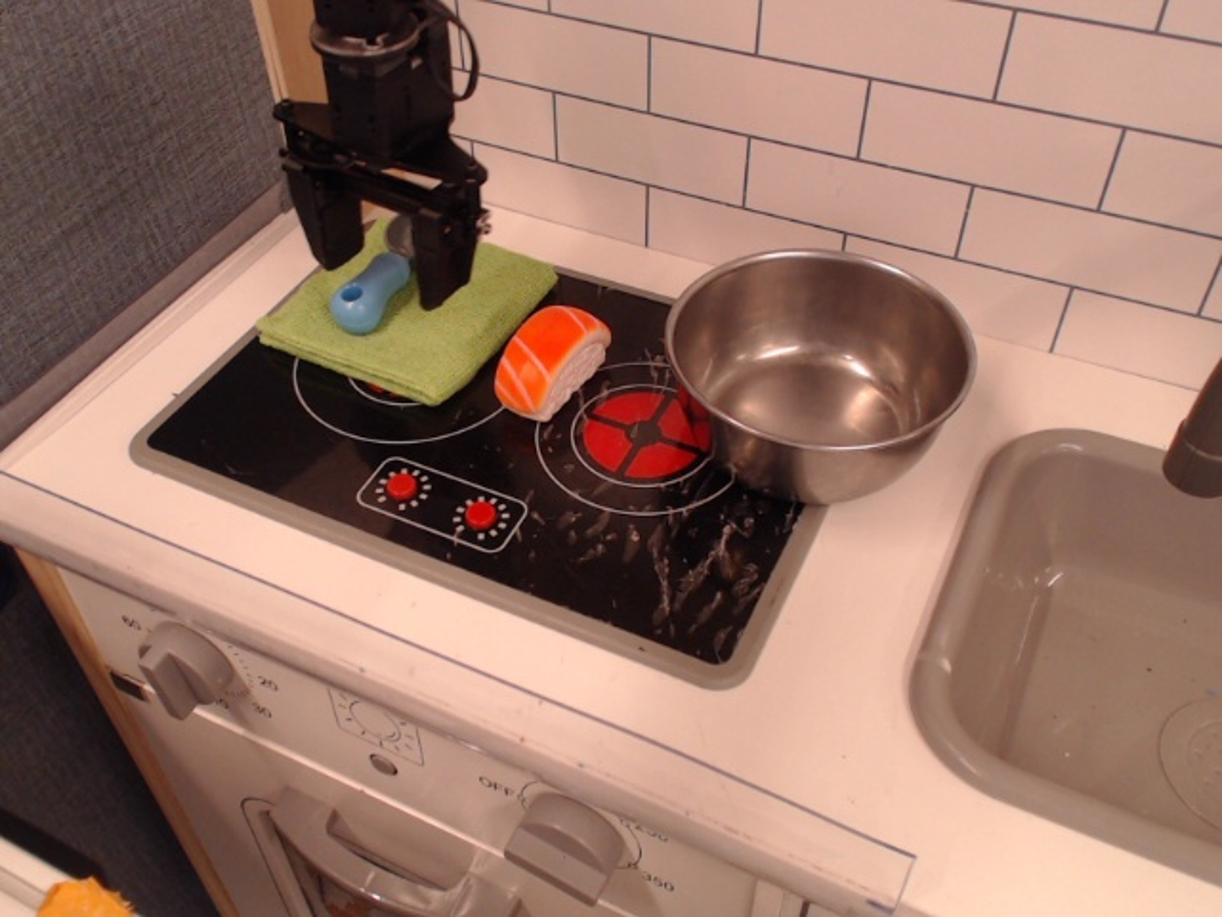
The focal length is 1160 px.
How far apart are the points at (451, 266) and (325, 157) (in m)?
0.069
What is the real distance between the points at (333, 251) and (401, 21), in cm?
11.3
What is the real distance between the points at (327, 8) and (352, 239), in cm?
11.9
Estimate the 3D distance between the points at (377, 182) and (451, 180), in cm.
4.5
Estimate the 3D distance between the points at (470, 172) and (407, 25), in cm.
5.8
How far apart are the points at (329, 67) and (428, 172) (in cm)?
5.2
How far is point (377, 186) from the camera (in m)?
0.470
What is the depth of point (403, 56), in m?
0.425
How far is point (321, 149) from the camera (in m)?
0.481
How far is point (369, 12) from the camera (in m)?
0.414
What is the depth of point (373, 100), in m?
0.434
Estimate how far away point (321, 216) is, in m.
0.491
